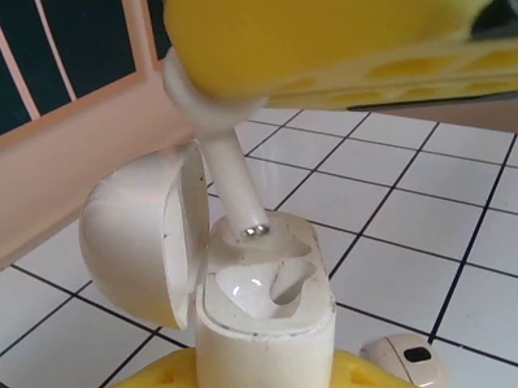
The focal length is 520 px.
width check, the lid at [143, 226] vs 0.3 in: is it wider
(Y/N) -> Y
